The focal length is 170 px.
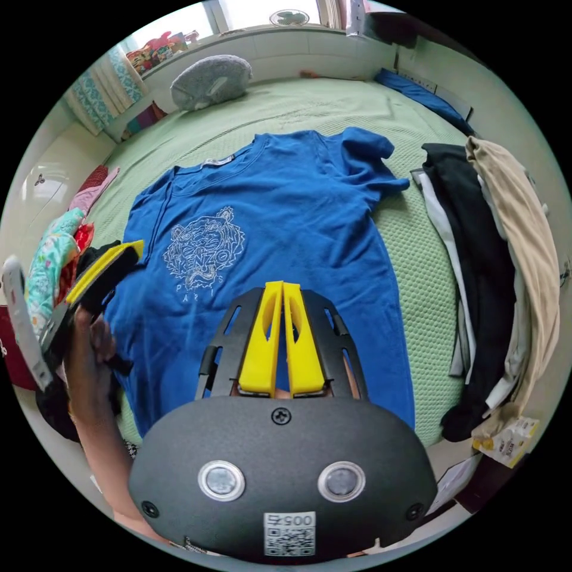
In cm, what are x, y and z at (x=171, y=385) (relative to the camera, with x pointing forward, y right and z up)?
(15.5, -14.5, -12.1)

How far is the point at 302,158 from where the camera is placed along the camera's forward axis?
0.675ft

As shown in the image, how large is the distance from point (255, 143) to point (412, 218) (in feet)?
0.90

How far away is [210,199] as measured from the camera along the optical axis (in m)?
0.20

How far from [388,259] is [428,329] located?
0.293 feet

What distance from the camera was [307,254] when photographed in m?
0.17

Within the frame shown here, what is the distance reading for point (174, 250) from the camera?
0.19 m

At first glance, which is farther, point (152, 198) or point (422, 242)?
point (152, 198)

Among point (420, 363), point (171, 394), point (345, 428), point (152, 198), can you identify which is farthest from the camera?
point (152, 198)

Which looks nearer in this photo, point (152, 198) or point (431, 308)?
point (431, 308)

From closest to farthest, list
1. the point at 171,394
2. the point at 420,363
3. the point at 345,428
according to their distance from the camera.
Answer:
1. the point at 345,428
2. the point at 420,363
3. the point at 171,394

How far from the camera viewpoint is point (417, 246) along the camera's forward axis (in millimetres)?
155

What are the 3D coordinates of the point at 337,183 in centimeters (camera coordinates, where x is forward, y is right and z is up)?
(18.5, 6.5, 13.6)

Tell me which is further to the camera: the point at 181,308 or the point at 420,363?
the point at 181,308

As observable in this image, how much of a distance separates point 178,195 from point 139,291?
0.17 m

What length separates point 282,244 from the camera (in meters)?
0.18

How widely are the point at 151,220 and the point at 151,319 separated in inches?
6.54

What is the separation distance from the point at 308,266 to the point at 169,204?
0.827 ft

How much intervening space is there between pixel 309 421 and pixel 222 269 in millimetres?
172

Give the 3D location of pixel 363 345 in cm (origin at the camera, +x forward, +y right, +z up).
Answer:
(14.5, 7.3, -5.5)

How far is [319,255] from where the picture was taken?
169 millimetres

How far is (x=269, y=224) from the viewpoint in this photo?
18.6 centimetres

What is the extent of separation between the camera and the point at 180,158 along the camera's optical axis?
0.867ft
